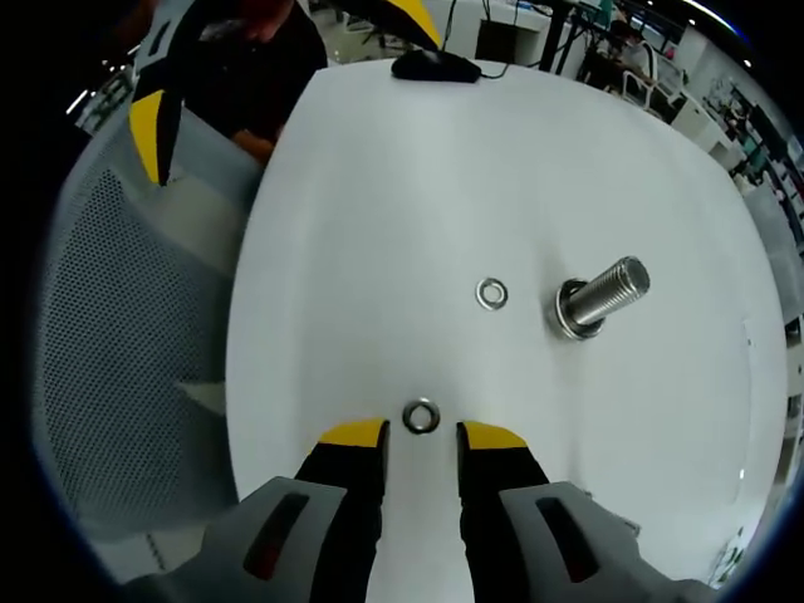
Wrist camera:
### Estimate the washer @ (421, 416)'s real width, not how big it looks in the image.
0.020 m

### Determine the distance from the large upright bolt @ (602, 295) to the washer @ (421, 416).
0.108 m

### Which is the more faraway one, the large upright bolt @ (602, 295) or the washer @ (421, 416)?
the washer

